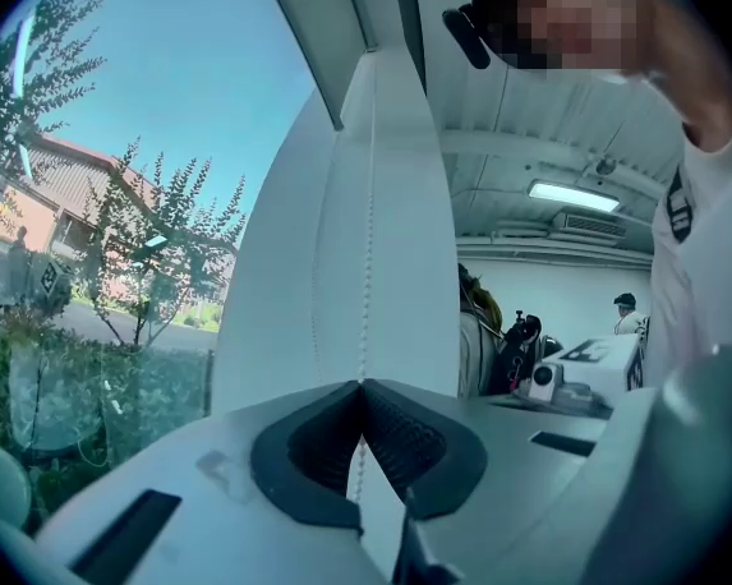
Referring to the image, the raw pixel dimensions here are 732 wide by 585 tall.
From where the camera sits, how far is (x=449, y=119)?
1082 mm

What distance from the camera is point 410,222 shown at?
0.263m

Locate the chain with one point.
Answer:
[369, 215]

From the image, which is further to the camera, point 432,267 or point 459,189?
point 459,189

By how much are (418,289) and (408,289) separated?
0.013 meters

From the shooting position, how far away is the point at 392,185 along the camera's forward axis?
0.925ft

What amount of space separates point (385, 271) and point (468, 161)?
1.865m

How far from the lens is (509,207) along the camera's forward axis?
185.9 centimetres

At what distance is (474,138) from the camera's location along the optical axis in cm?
113.8

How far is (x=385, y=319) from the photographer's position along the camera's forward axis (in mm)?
240

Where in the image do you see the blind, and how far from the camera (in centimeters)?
[403,267], 25.1 centimeters

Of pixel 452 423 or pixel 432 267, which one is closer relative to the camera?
pixel 452 423

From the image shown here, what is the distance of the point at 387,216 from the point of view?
271 millimetres

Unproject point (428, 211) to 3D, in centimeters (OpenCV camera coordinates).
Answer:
(9.2, -11.8, 26.2)

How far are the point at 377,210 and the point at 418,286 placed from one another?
13.1 cm

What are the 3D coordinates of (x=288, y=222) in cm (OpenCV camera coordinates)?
(-14.2, -12.8, 32.2)

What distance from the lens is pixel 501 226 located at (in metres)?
2.118

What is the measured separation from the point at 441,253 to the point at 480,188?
6.823ft

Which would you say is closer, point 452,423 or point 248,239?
point 452,423
